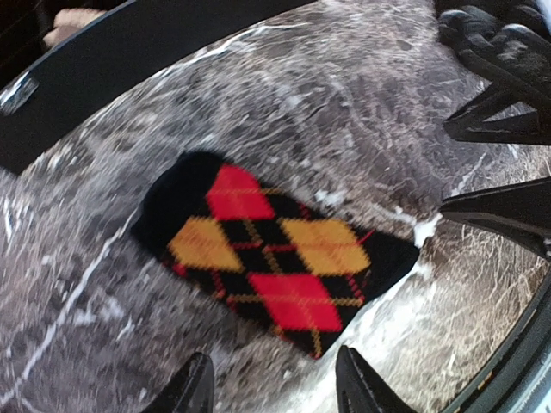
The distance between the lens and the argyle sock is 16.7 cm.
